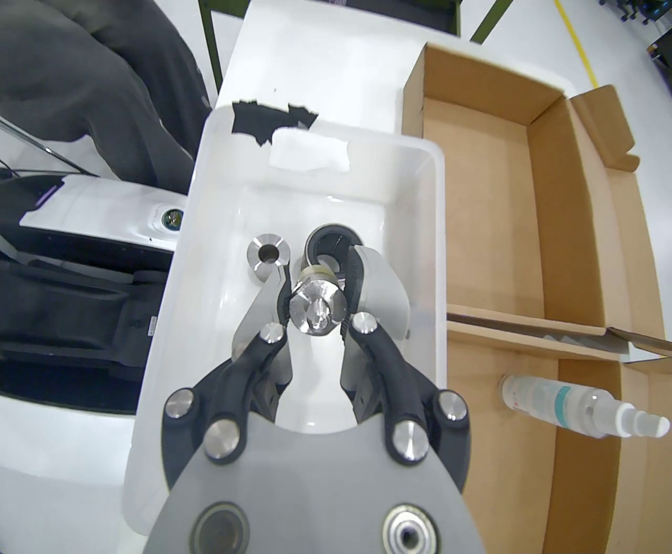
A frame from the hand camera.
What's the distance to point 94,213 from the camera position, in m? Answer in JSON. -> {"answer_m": 0.485}
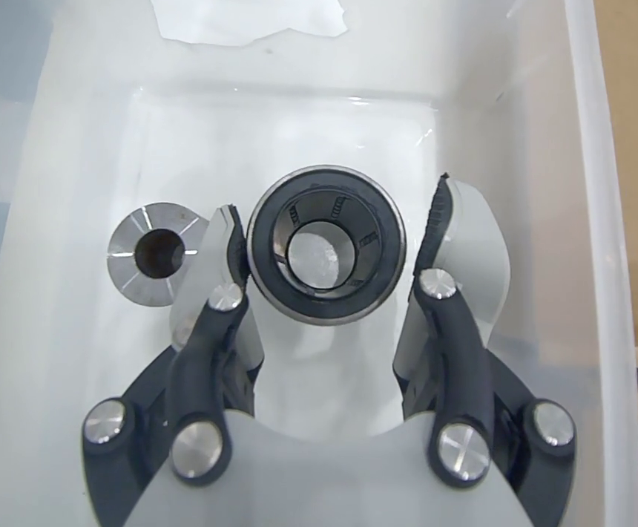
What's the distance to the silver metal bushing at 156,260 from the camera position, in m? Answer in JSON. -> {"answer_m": 0.140}
